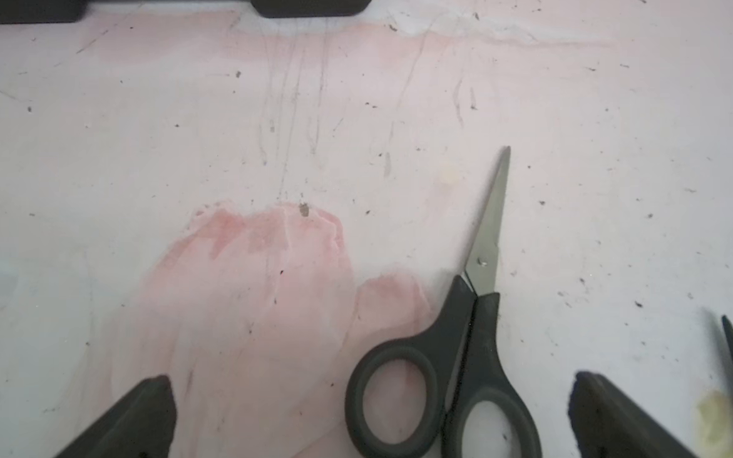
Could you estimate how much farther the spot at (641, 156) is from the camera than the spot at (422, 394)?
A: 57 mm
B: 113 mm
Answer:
A
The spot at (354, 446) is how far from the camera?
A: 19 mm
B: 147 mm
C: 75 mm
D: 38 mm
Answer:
B
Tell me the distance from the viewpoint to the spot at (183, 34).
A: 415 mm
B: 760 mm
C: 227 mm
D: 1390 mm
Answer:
C
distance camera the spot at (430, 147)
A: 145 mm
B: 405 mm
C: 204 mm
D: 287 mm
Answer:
C
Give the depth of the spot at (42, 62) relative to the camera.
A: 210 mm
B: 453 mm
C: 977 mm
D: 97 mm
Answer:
A
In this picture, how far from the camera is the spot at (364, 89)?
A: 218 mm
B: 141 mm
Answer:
A
